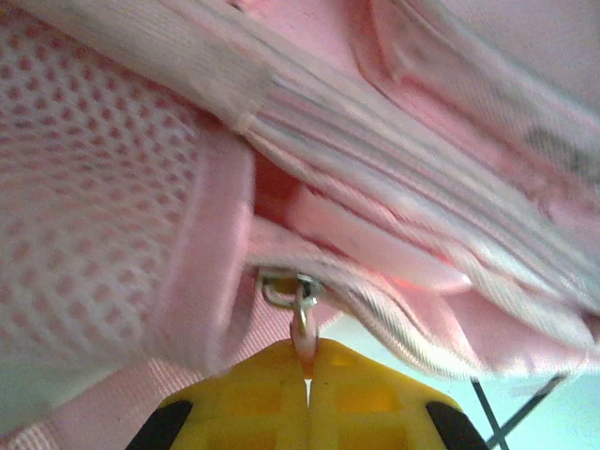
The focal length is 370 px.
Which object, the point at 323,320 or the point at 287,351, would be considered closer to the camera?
the point at 287,351

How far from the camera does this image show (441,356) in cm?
8.0

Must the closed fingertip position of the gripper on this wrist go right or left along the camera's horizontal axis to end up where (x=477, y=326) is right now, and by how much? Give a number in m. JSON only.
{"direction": "right", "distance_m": 0.041}

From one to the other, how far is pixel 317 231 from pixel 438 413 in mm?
39

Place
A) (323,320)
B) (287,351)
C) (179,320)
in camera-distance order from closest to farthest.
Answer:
(179,320), (287,351), (323,320)

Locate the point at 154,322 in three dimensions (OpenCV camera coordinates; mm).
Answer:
(-23, 15, 60)

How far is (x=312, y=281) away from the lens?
0.245 feet

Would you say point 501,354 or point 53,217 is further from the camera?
point 501,354

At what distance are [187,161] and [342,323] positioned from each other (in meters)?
0.082

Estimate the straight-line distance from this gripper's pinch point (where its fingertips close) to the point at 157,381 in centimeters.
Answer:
4.2

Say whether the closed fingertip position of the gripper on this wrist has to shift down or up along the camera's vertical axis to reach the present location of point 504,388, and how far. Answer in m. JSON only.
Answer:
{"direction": "down", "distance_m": 0.034}

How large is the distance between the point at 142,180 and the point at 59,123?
0.064 feet

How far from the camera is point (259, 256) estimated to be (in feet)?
0.231

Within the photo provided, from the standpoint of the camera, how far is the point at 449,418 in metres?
0.060

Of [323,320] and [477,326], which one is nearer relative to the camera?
[477,326]

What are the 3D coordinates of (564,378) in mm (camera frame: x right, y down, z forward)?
(125, 71, 172)

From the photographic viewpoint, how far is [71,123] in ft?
0.229

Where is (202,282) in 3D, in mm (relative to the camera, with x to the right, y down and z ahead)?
(-16, 9, 63)

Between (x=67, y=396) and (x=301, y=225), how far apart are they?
7.4cm

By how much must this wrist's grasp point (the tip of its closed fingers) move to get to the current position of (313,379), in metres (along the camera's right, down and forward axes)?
(0.002, -0.005, -0.022)

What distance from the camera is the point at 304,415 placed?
0.060 meters

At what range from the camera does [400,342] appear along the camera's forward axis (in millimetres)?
77

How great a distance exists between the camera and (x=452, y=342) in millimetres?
81

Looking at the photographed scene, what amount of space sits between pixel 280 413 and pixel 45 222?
0.164 feet

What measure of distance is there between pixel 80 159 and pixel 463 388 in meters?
0.151

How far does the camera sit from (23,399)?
0.291 ft

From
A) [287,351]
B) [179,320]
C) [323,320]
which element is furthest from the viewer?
[323,320]
